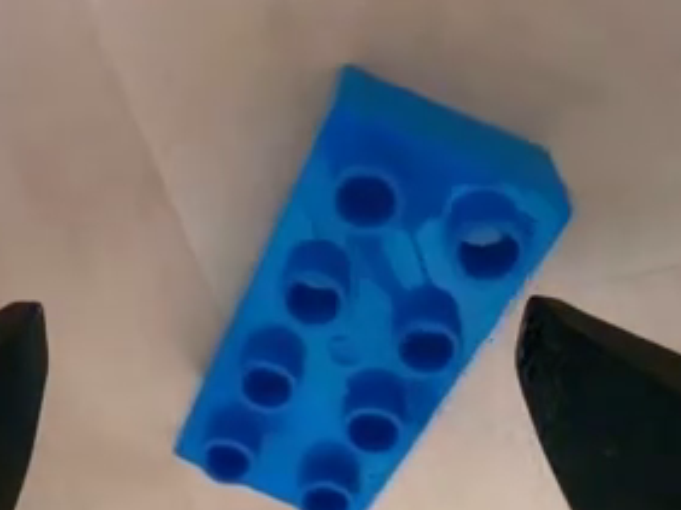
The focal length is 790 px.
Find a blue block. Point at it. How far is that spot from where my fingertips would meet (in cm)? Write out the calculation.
Where the fingertips would meet: at (298, 338), depth ≈ 11.0 cm
Blue block: at (373, 300), depth ≈ 11.7 cm
Ahead = object depth - fingertip depth = 11.7 - 11.0 = 0.7 cm
Right of the fingertips ≈ 1.2 cm
Down from the fingertips ≈ -0.4 cm
Straight-line distance = sqrt(ahead^2 + right^2 + down^2) = sqrt(0.7^2 + 1.2^2 + (-0.4)^2) = 1.4 cm
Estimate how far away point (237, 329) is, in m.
0.128
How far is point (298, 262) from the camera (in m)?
0.115
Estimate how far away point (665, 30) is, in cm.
10.6
